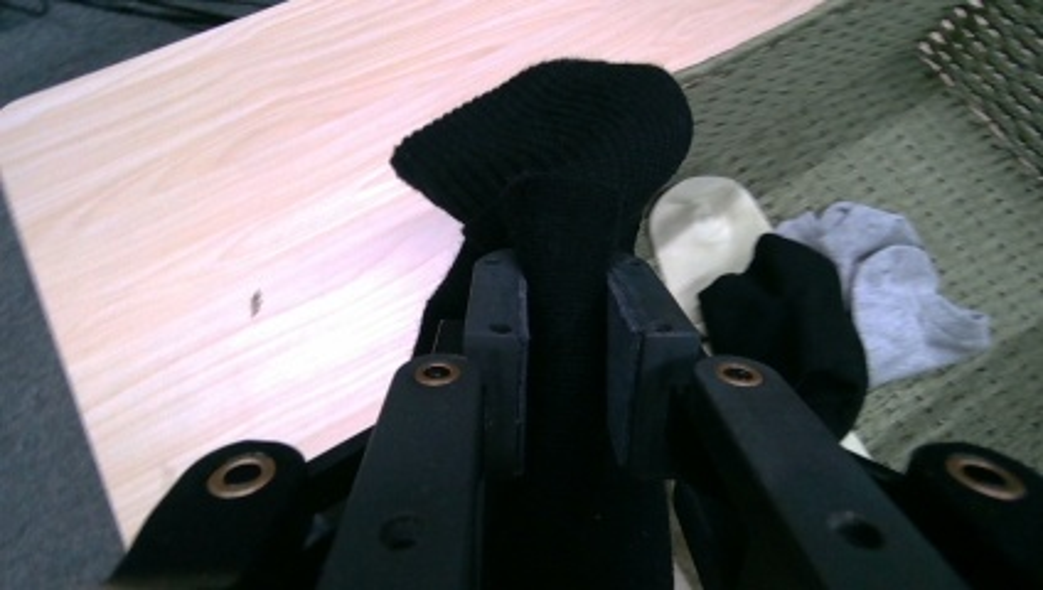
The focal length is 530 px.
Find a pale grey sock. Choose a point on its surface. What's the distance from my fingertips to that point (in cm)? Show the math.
Where the fingertips would meet: pixel (570, 325), depth ≈ 11.2 cm
Pale grey sock: pixel (921, 333), depth ≈ 31.9 cm
Ahead = object depth - fingertip depth = 31.9 - 11.2 = 20.7 cm
Right of the fingertips ≈ 23.2 cm
Down from the fingertips ≈ 1.7 cm
Total distance = sqrt(ahead^2 + right^2 + down^2) = sqrt(20.7^2 + 23.2^2 + 1.7^2) = 31.1 cm
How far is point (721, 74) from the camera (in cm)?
27.5
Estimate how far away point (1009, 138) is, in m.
0.39
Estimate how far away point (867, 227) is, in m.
0.32
